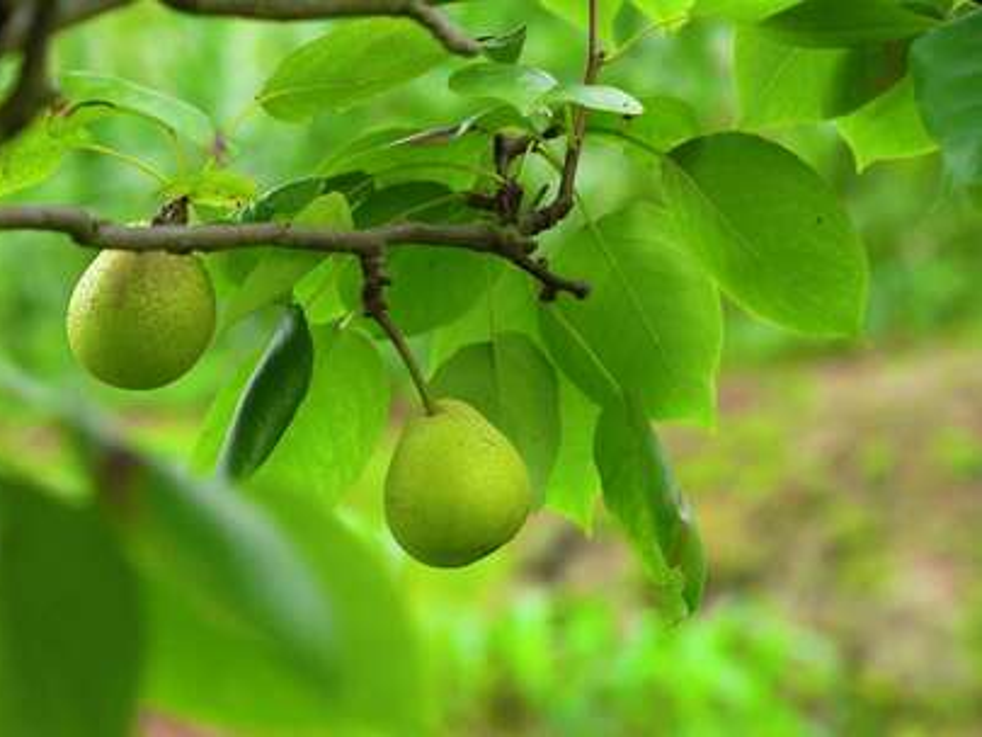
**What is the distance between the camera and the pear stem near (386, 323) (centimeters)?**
The camera is 119.1cm from the pear stem near (386, 323).

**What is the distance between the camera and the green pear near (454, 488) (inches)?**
47.2in, roughly.

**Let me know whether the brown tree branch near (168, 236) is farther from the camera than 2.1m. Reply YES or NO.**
NO

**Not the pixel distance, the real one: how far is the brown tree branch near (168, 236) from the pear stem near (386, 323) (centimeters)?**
Just about 13.1cm.

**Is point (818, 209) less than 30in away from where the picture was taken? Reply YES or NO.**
NO

